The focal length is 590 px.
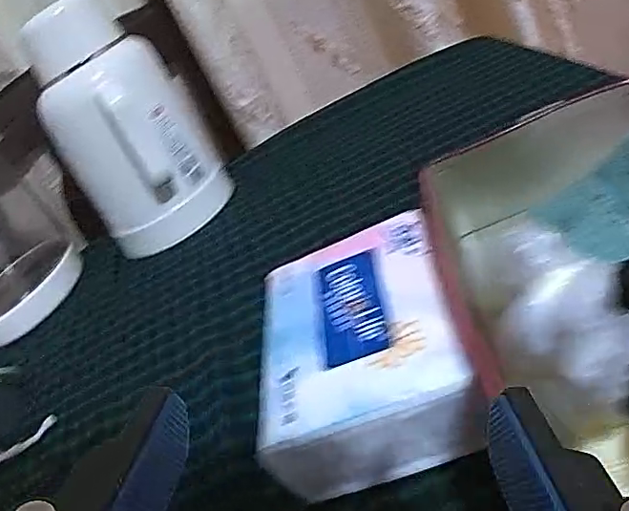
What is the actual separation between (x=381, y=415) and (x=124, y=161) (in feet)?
1.194

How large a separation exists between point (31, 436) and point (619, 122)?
0.447 m

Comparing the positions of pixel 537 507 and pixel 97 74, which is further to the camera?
pixel 97 74

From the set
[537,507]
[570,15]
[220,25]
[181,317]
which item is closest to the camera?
[537,507]

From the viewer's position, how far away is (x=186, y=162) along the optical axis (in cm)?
51.6

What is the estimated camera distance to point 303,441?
0.711 feet

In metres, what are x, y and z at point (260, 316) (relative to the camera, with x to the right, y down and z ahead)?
(-0.035, 0.040, 0.380)

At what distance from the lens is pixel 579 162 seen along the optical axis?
12.66 inches

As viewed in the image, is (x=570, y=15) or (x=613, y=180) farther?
(x=570, y=15)

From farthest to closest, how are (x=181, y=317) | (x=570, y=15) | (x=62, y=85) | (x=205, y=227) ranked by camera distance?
1. (x=570, y=15)
2. (x=205, y=227)
3. (x=62, y=85)
4. (x=181, y=317)

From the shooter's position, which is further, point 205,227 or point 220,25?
point 220,25

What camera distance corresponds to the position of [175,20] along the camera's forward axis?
68.7cm

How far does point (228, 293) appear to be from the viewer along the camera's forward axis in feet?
1.378

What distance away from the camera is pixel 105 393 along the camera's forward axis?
38.5 centimetres

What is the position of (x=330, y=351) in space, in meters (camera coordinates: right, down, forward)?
(0.007, 0.040, 0.240)

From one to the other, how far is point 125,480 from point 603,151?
322 millimetres

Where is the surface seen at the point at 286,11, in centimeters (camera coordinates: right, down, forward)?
(-3.9, -32.4, 73.9)

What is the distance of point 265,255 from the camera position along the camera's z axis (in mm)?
439

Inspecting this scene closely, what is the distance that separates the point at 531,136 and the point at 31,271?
46.5cm

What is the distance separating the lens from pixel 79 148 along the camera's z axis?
0.489 m

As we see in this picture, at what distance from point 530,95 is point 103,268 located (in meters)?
0.429

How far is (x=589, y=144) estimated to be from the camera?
0.316 meters

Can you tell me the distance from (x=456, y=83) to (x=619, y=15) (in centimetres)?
40.9
